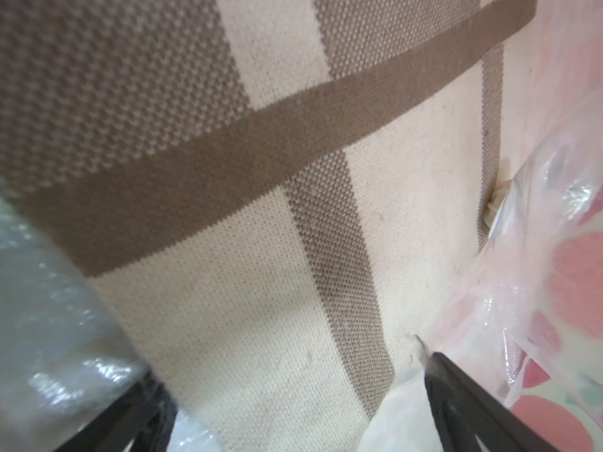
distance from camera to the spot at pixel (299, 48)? 0.075 meters
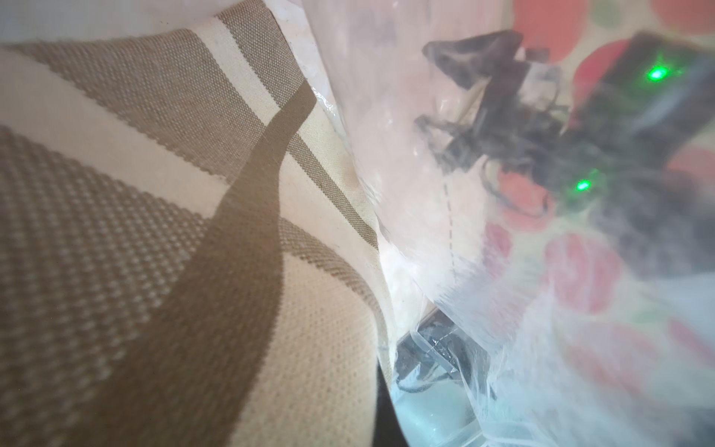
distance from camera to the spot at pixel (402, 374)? 0.483 meters
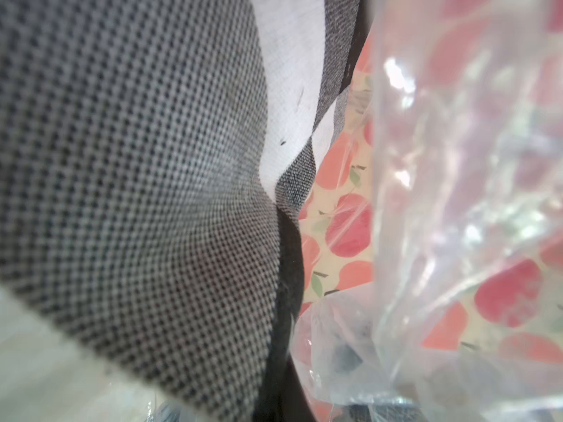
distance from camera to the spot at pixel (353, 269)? 0.738 meters
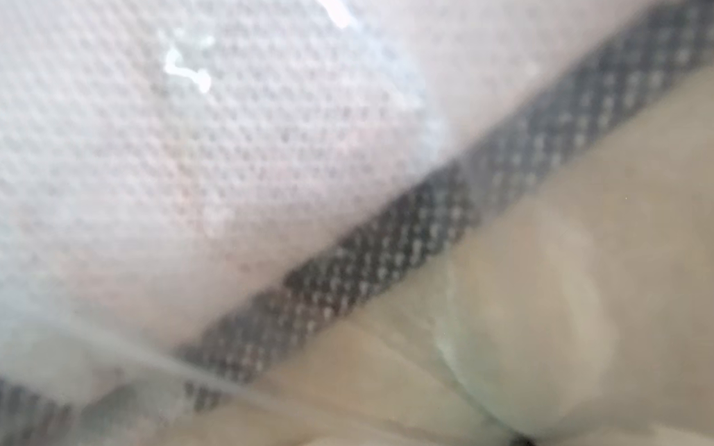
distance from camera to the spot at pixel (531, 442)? 0.104 meters
